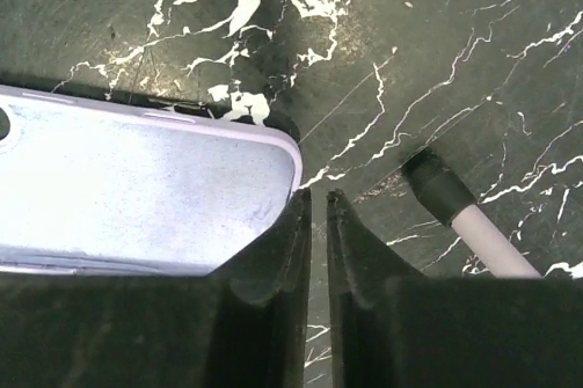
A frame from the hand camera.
<question>Quick one: is the phone case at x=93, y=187 leftward of the tool tip?</question>
<answer>Yes</answer>
<question>How far should the end effector advance along its axis to be level with the phone case?</question>
<answer>2.2 centimeters in the pointing direction.</answer>
